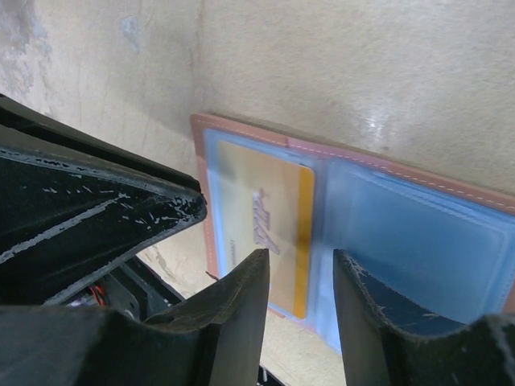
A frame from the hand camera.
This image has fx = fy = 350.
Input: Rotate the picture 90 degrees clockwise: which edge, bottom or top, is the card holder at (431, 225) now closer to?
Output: bottom
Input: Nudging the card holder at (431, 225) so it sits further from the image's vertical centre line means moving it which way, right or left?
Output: right
